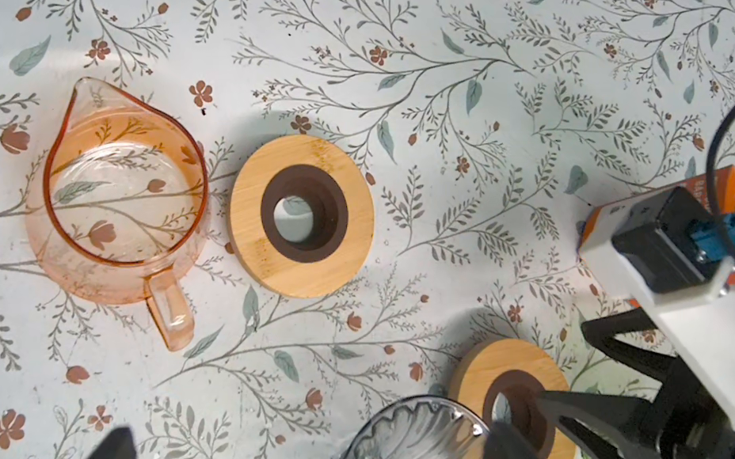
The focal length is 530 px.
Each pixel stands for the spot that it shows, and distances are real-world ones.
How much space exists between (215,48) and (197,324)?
0.176 meters

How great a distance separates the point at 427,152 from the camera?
1.399 ft

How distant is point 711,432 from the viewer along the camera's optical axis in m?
0.259

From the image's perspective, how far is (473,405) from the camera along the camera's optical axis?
0.383m

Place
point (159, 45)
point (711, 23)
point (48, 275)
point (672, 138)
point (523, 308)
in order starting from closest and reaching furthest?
point (48, 275) → point (159, 45) → point (523, 308) → point (672, 138) → point (711, 23)

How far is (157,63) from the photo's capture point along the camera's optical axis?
33.7 cm

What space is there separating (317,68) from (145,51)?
125 mm

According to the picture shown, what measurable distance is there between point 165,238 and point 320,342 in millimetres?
121

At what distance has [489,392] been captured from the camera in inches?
15.37

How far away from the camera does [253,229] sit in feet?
1.078

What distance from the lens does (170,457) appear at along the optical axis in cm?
31.8

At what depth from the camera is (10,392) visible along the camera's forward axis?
0.932 feet

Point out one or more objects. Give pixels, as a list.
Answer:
- orange-tinted glass pitcher [123,195]

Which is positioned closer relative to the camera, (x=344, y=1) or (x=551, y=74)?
(x=344, y=1)

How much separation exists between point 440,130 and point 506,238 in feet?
0.317

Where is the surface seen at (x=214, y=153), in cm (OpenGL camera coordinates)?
(-10.5, 4.9, -34.8)

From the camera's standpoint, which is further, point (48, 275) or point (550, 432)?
point (550, 432)

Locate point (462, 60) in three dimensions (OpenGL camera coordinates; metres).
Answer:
(0.079, 0.137, -0.455)
